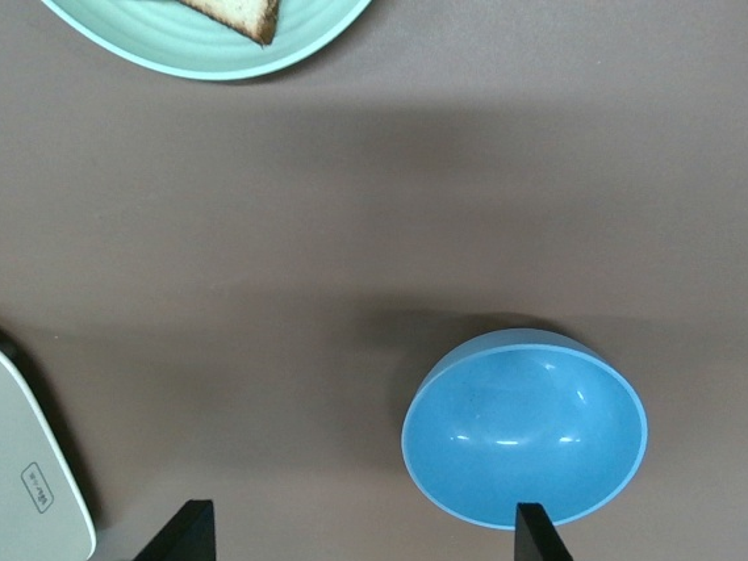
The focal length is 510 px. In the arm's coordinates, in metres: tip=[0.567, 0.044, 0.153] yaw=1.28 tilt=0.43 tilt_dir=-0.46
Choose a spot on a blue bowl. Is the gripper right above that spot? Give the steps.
Blue bowl: at (519, 417)
Going straight down, the gripper lands at: (402, 292)
Error right in the picture ≈ 0.076 m
Error up in the picture ≈ -0.083 m
Picture right, in the arm's axes = (cos(yaw), sin(yaw)) = (cos(1.28), sin(1.28)) = (0.287, 0.958)
Picture up, in the arm's axes = (-sin(yaw), cos(yaw)) = (-0.958, 0.287)
Move = error right · picture right + error up · picture up = 0.076 · (0.287, 0.958) + (-0.083) · (-0.958, 0.287) = (0.101, 0.049) m
New position = tip + move = (0.567, 0.044) + (0.101, 0.049) = (0.668, 0.093) m
Length of the move = √(0.101² + 0.049²) = 0.112 m
Lined up (within 0.02 m)? 0.112 ≥ 0.02, so no
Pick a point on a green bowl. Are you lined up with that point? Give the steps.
Green bowl: at (163, 36)
Going straight down, the gripper lands at: (402, 292)
Error right in the picture ≈ -0.109 m
Error up in the picture ≈ 0.138 m
Picture right, in the arm's axes = (cos(yaw), sin(yaw)) = (cos(1.28), sin(1.28)) = (0.287, 0.958)
Picture up, in the arm's axes = (-sin(yaw), cos(yaw)) = (-0.958, 0.287)
Move = error right · picture right + error up · picture up = -0.109 · (0.287, 0.958) + 0.138 · (-0.958, 0.287) = (-0.163, -0.065) m
New position = tip + move = (0.567, 0.044) + (-0.163, -0.065) = (0.404, -0.021) m
Length of the move = √((-0.163)² + (-0.065)²) = 0.175 m
Lined up (within 0.02 m)? 0.175 ≥ 0.02, so no
